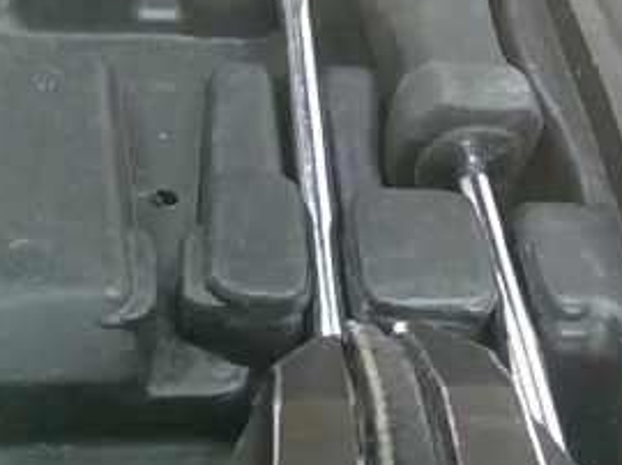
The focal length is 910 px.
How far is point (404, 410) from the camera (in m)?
0.074
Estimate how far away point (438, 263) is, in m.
0.119
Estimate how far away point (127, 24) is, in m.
0.157
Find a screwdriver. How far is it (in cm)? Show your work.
Location: (464, 120)
Edges: (385, 133), (533, 97)
Size in pixels = √((533 - 385)² + (133 - 97)²) = 152 px
Physical size ≈ 2.2 cm
Depth = focal length × physical size / size in pixels = 910 × 2.2 / 152 = 13.2 cm
